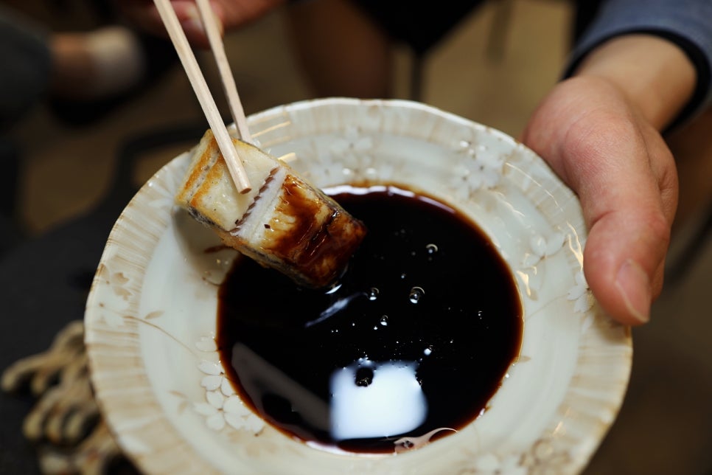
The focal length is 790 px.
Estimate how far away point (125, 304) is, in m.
0.202
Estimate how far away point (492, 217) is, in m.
0.239
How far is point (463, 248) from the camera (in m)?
0.239
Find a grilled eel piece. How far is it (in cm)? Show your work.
Location: (271, 214)
Edges: (189, 167), (348, 259)
Apparent span = √((348 − 189)² + (259 − 167)²) = 184 px
Real span ≈ 5.0 cm
Depth = focal length × real span / apparent span = 790 × 5.0 / 184 = 21.5 cm
